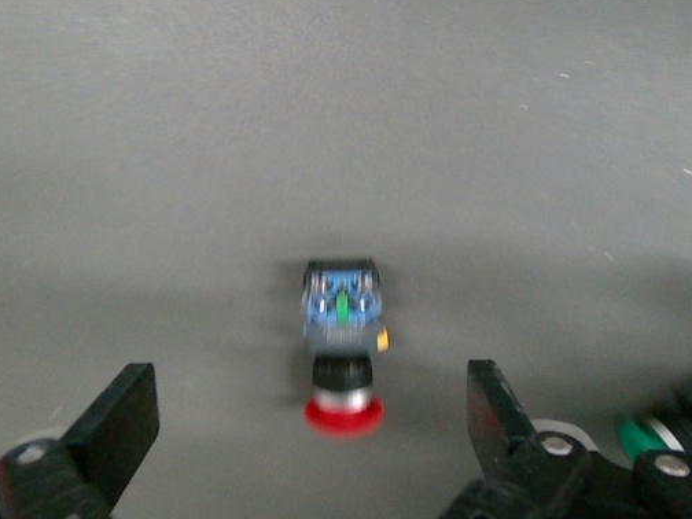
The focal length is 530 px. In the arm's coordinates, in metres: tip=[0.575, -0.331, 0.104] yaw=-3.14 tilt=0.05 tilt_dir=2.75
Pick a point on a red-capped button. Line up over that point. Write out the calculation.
Red-capped button: pixel (343, 341)
Going straight down, the gripper lands at: (317, 310)
Error right in the picture ≈ 0.012 m
Error up in the picture ≈ -0.015 m
Picture right, in the arm's axes = (cos(yaw), sin(yaw)) = (cos(-3.14), sin(-3.14)) = (-1.000, -0.002)
Picture up, in the arm's axes = (-sin(yaw), cos(yaw)) = (0.002, -1.000)
Move = error right * picture right + error up * picture up = 0.012 * (-1.000, -0.002) + (-0.015) * (0.002, -1.000) = (-0.012, 0.015) m
Goal = tip + move = (0.575, -0.331) + (-0.012, 0.015) = (0.563, -0.316) m
Distance to move = sqrt((-0.012)^2 + 0.015^2) = 0.019 m
Lined up already (within 0.02 m)? 0.019 < 0.02, so yes
